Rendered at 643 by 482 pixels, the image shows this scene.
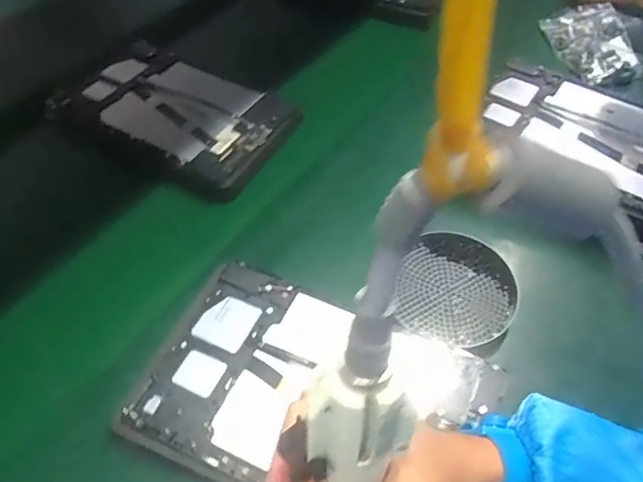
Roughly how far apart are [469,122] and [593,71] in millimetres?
589

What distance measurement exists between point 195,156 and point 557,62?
1.499 ft

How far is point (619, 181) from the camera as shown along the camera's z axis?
1.509 feet

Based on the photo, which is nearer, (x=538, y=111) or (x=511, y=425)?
(x=511, y=425)

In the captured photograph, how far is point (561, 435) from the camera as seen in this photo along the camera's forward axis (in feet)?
0.928

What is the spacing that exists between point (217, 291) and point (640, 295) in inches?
14.80

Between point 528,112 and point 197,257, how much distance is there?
1.175ft

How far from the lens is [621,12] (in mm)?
639

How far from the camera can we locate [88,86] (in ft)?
1.999

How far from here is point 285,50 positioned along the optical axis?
2.590 ft

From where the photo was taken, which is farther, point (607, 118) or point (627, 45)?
point (627, 45)

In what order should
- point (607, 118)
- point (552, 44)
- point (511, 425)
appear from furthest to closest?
point (552, 44)
point (607, 118)
point (511, 425)

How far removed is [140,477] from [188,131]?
1.126 feet

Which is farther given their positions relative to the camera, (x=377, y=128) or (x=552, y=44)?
(x=552, y=44)

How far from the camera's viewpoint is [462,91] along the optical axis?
11.3cm

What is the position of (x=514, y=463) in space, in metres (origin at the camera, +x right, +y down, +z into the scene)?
(0.113, 0.130, 0.299)

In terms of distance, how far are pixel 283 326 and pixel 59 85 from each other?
419mm

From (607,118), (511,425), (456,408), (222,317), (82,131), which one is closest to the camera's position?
(511,425)

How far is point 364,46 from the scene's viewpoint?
0.613 m

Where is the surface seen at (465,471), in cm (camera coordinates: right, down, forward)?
(7.6, 12.2, 27.4)

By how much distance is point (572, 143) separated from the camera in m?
0.490

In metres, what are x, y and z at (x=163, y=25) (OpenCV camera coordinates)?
(-0.230, -0.315, 0.775)

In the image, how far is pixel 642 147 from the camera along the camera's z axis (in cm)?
47.0
